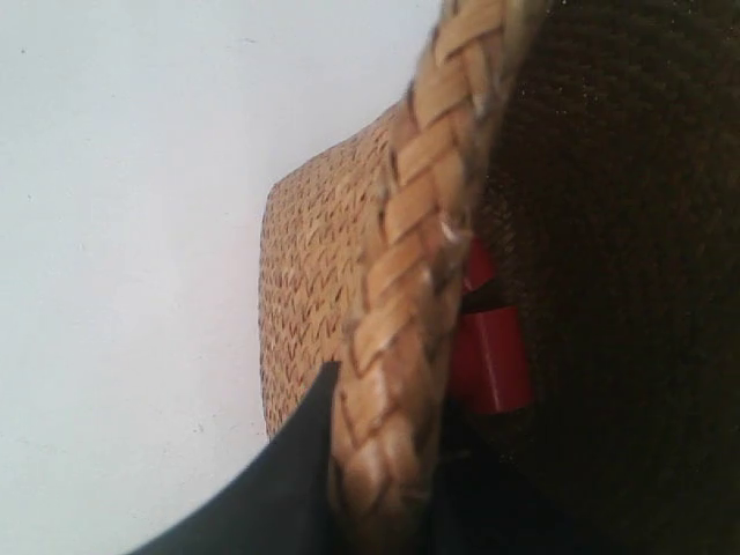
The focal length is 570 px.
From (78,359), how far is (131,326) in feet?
0.09

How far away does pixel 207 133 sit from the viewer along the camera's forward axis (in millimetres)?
311

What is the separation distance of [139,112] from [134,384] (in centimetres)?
13.9

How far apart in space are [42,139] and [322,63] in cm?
15.7

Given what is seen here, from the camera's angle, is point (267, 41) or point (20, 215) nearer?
point (20, 215)

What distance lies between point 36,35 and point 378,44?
18.9cm

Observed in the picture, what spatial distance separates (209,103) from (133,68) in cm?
4.1

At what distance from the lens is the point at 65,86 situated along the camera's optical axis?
0.942 feet

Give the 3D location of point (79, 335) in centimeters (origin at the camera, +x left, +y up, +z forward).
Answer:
(13.7, -4.0, 27.2)

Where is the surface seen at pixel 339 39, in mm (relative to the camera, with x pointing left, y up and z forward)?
(17, 130, 351)

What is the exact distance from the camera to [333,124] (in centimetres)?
34.1

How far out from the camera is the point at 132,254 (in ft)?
0.94

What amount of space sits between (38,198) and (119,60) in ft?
0.27

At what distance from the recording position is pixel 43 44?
286 millimetres

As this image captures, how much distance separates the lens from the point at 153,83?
304 millimetres

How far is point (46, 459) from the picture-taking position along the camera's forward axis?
26.0 cm

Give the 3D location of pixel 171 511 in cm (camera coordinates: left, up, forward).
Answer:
(9.5, -12.5, 27.7)

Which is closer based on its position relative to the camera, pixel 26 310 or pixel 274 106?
pixel 26 310

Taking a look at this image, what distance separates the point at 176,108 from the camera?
30.6 cm

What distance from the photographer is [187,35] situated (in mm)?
315
